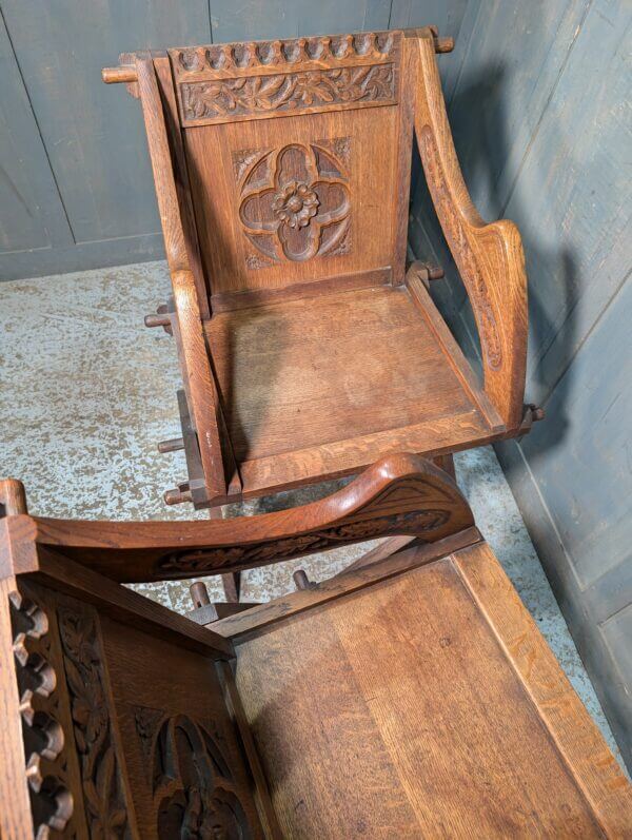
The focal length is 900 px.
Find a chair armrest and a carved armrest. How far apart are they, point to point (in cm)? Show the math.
Chair armrest: pixel (475, 241), depth ≈ 155.9 cm
Carved armrest: pixel (262, 533), depth ≈ 121.8 cm
Gap across the image ≈ 57.7 cm
Depth gap = 155.9 − 121.8 = 34.1 cm
Distance = √(gap across the image² + depth gap²) = √(57.7² + 34.1²) = 67.0 cm
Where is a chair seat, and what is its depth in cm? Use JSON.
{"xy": [341, 385], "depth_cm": 169.7}
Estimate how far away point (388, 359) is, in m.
1.743
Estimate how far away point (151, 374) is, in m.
2.290
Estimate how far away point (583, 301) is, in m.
1.676
